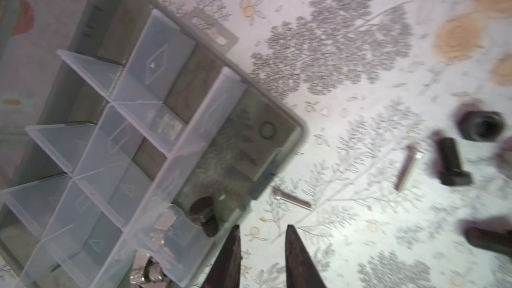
For the gripper to line itself up with the black screw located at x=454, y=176, does it need to move left or right?
right
To line up with the dark hex nut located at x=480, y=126, does the gripper go right or left?
right
Would the fingertips overshoot the dark hex nut if the gripper advanced 10 cm? True or false?
true
